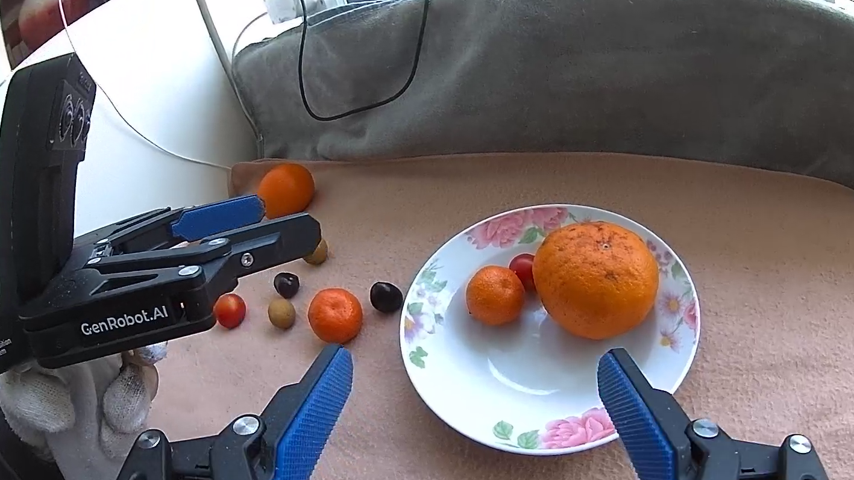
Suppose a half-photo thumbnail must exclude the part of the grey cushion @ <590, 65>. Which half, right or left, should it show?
left

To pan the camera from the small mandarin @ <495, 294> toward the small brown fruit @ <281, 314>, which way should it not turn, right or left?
right

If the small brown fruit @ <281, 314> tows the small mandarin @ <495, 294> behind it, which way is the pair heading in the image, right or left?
left

